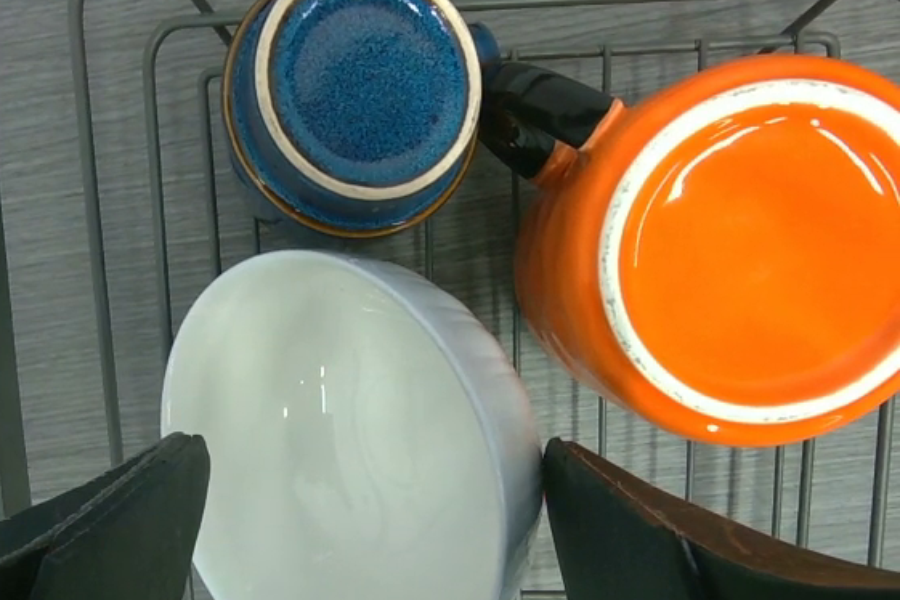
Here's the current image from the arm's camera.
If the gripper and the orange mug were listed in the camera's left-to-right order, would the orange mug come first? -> no
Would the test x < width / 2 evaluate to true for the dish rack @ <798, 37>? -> no
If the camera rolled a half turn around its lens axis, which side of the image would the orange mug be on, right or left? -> left
